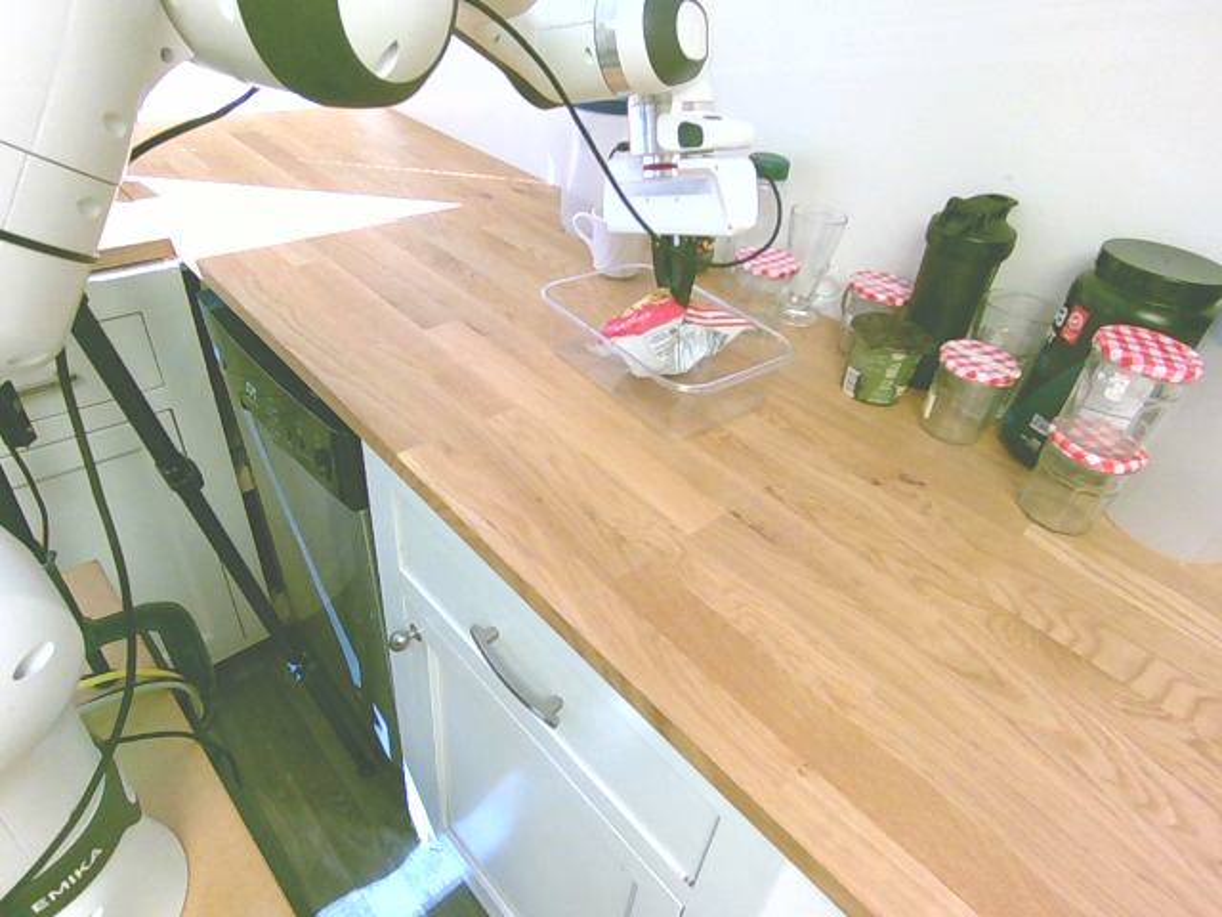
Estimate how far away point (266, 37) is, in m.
0.303
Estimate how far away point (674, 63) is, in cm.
63.5
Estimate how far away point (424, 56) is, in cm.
33.9
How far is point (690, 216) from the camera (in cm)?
74.7
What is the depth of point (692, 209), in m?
0.742
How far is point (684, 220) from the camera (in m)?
0.754
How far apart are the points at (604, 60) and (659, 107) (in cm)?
9.4
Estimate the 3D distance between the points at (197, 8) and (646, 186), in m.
0.531
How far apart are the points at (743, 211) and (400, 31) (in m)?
0.454
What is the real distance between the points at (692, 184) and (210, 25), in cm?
49.8
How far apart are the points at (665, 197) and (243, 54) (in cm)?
50.1
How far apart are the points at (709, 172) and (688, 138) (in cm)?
3.7
